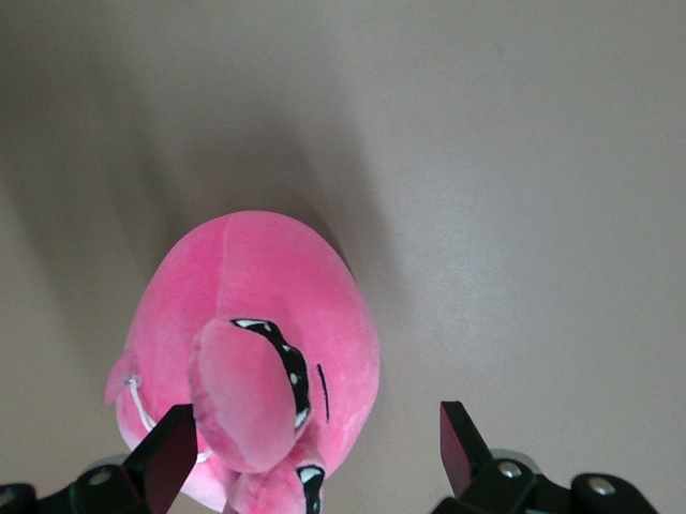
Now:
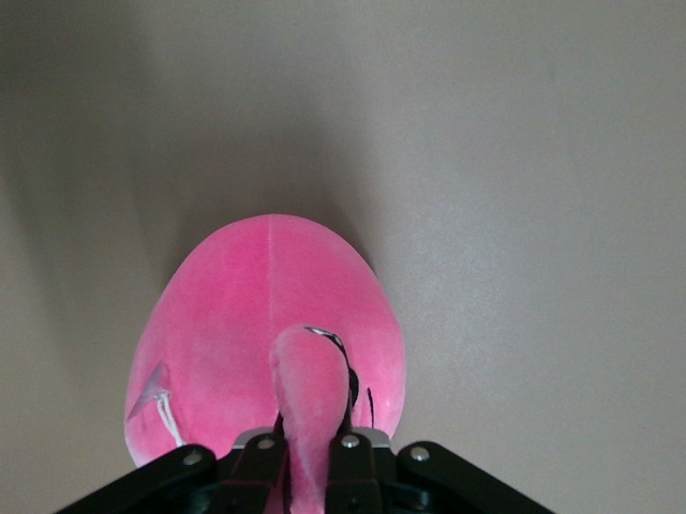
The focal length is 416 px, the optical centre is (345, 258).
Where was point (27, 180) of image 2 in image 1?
[27, 202]
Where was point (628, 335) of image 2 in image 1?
[599, 290]
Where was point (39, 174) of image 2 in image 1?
[37, 195]
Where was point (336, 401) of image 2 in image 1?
moved
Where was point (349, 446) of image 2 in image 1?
on the gripper
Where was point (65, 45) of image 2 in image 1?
[49, 74]
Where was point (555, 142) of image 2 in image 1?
[510, 115]
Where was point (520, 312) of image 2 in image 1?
[495, 278]
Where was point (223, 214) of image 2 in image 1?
[209, 215]
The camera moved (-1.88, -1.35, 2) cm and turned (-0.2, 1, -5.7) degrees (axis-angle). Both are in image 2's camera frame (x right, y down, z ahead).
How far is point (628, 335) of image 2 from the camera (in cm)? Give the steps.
In image 1: (599, 290)
Lens distortion: small
With the camera's turn undone = (599, 290) rotated by (0.2, -1, 5.7) degrees = (585, 313)
Shift in x = 585 - 628 = -43 px
Pixels from centre = 585 - 345 = 240 px
Depth = (focal length × move right - pixels from centre × move ahead) / shift = (416 × (-1.88) - 240 × 2) / (-43) = (-782.08 - 480) / (-43) = -1262.08 / (-43) = 29.4 cm
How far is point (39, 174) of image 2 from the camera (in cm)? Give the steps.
In image 1: (37, 195)
Lens distortion: small
With the camera's turn undone = (37, 195) rotated by (0.2, -1, 5.7) degrees = (33, 162)
Shift in y = 162 - 174 = -12 px
Pixels from centre = 162 - 258 = -96 px
Depth = (focal length × move down - pixels from centre × move ahead) / shift = (416 × (-1.35) - (-96) × 2) / (-12) = (-561.6 - (-192)) / (-12) = -369.6 / (-12) = 30.8 cm
